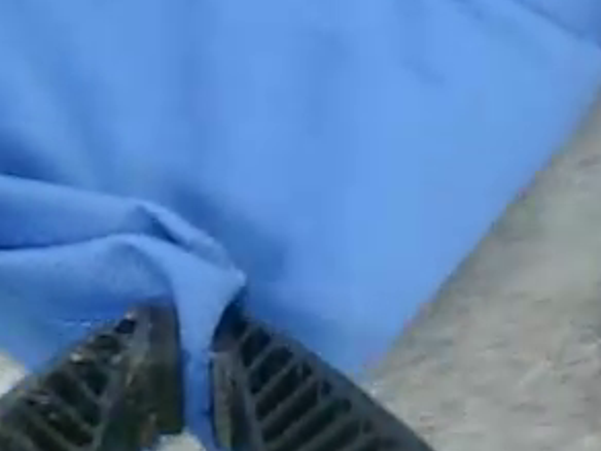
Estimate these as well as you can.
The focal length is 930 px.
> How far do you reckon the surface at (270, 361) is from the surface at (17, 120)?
6.4 centimeters
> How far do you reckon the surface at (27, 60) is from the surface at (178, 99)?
2.5 centimeters
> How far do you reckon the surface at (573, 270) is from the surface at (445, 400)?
3.4 centimeters
